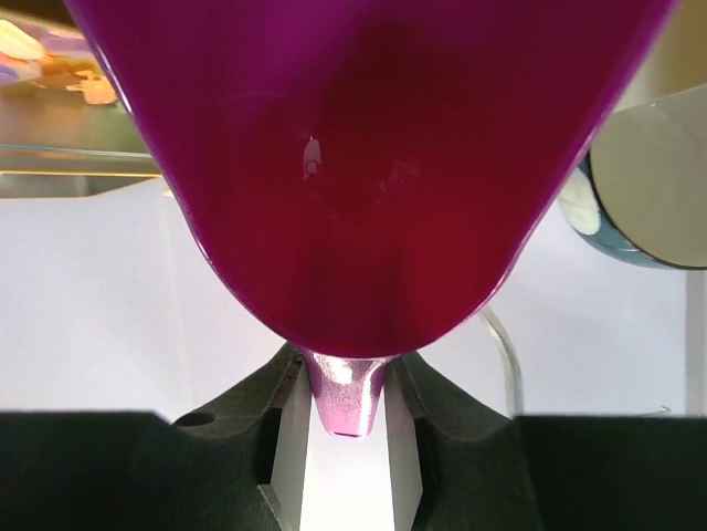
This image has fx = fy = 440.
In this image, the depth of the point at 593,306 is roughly 52.3 cm.
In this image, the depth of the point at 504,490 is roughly 3.9 cm.
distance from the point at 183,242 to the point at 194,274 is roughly 5.5 cm
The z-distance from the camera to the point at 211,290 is 72.5 cm.
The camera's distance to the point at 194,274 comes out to 70.0 cm.
